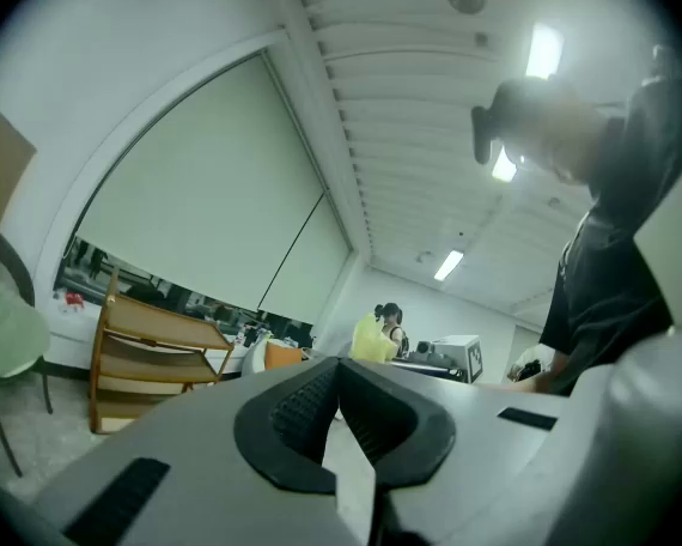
Question: What is the distance between the camera and the point at column 402, row 116?
a: 1.39 m
b: 2.52 m
Answer: a

Question: Camera-to-point at column 309, row 167 range?
a: 1.93 m
b: 1.15 m
Answer: a

Question: I'm trying to tell which is farther from the camera, the point at column 281, row 155 or the point at column 403, row 244.
a: the point at column 403, row 244
b: the point at column 281, row 155
Answer: a

Question: Can you see whether the point at column 486, row 345 or the point at column 472, row 244 is farther from the camera?
a: the point at column 486, row 345
b: the point at column 472, row 244
Answer: a

Question: How far away does the point at column 402, row 296 sit from the point where this was shot?
a: 5.89 m
b: 9.05 m
c: 3.84 m
d: 13.89 m
Answer: c

Question: Find the distance between the point at column 281, row 155 and the point at column 403, row 244.
a: 4.47 m
b: 7.69 m
c: 2.60 m
Answer: c

